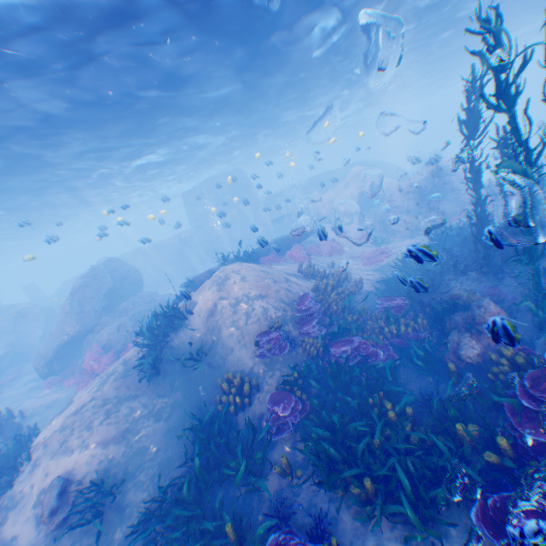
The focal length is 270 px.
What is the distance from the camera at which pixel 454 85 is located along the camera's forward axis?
44.9m

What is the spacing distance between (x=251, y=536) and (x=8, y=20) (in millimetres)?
13976

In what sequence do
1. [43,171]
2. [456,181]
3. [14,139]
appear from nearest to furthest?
[14,139] → [43,171] → [456,181]

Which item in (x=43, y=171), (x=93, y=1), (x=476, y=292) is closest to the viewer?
(x=93, y=1)

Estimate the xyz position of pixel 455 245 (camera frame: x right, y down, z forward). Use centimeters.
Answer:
(914, -139, 1370)

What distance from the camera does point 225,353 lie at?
9562mm

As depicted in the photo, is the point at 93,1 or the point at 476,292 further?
the point at 476,292

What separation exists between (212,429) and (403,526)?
14.8 feet

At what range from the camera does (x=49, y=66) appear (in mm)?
9547

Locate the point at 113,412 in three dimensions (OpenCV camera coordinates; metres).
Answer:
(-5.08, 4.43, 8.67)

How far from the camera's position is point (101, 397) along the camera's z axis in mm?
9141

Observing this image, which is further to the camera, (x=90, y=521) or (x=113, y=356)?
(x=113, y=356)

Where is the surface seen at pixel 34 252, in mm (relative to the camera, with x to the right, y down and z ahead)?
(-53771, -4521, 61562)

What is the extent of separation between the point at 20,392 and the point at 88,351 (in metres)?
7.01

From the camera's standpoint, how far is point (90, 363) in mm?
14352

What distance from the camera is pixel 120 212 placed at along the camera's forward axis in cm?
4825

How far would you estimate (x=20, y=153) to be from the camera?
14914 mm

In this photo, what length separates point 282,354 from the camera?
940 centimetres

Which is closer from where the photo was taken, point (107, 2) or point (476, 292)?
point (107, 2)

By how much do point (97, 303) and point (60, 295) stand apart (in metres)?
23.2

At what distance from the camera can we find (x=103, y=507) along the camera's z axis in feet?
22.3

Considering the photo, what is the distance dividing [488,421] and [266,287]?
7.50 meters

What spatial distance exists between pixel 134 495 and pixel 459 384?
865 centimetres
